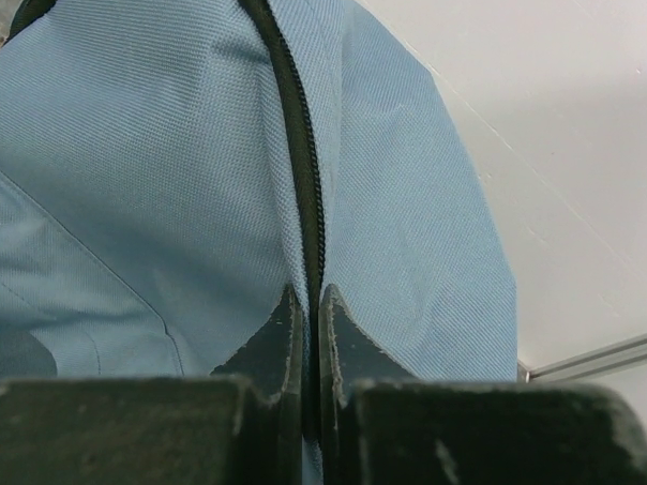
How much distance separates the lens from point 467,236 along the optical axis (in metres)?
0.169

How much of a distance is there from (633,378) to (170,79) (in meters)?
0.773

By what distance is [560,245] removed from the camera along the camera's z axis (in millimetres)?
666

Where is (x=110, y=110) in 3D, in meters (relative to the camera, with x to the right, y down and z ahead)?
(-0.081, -0.050, 0.175)

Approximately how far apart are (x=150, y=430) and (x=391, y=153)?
0.148 m

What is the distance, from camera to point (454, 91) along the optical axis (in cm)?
60.1

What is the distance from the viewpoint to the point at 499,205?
0.666 metres

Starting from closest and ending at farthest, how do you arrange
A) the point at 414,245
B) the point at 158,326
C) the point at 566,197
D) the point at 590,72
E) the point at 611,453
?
the point at 611,453 < the point at 414,245 < the point at 158,326 < the point at 590,72 < the point at 566,197

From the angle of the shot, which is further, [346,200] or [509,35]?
[509,35]

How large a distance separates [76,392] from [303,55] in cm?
13.4

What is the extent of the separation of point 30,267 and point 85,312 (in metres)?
0.034

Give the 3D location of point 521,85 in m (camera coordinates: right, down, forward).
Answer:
(0.242, -0.193, 0.567)

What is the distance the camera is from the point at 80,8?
0.572 feet

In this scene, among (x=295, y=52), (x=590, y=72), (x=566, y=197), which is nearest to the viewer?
(x=295, y=52)

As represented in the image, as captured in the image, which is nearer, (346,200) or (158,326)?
(346,200)

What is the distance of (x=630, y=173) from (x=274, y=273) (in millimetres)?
575

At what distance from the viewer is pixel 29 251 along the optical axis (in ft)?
0.726

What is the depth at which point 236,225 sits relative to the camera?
0.172 m

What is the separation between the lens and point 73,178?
0.636 feet

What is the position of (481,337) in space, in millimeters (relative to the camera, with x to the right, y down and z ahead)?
(55, 33, 163)

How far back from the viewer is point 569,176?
605mm

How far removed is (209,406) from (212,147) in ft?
0.461

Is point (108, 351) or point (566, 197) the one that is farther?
point (566, 197)
